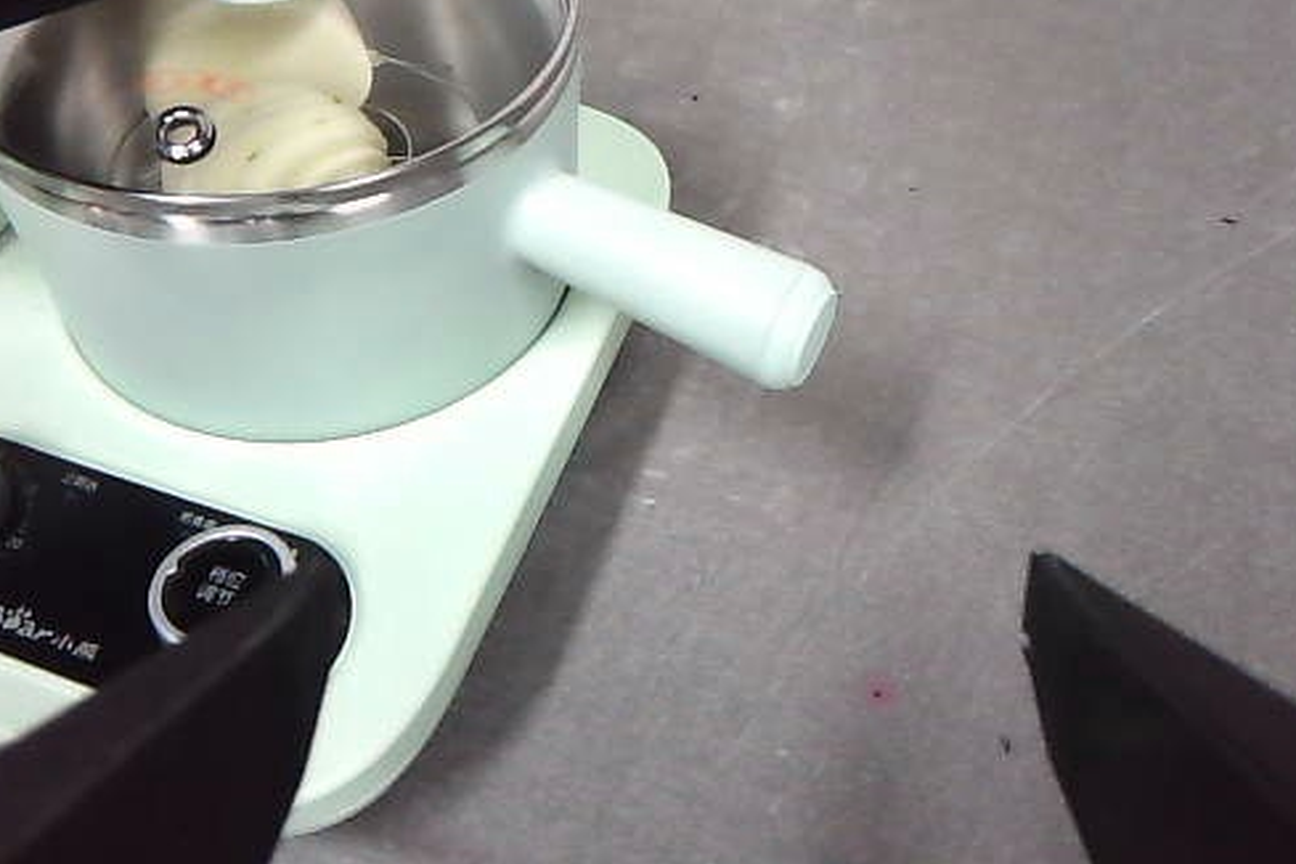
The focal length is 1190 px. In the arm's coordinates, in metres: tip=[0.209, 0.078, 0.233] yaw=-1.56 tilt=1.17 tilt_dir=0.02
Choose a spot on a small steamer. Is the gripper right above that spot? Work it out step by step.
Small steamer: pixel (314, 303)
Going straight down, the gripper lands: below the image
Offset right in the image ≈ -0.089 m
Offset up in the image ≈ 0.138 m
Image right, in the arm's axes = (cos(yaw), sin(yaw)) = (cos(-1.56), sin(-1.56)) = (0.011, -1.000)
Image up, in the arm's axes = (-sin(yaw), cos(yaw)) = (1.000, 0.011)
Move = offset right × image right + offset up × image up = -0.089 × (0.011, -1.000) + 0.138 × (1.000, 0.011) = (0.137, 0.091) m
Target = tip + move = (0.209, 0.078) + (0.137, 0.091) = (0.346, 0.169) m
Distance to move = √(0.137² + 0.091²) = 0.164 m
Lined up (within 0.02 m)? 0.164 ≥ 0.02, so no
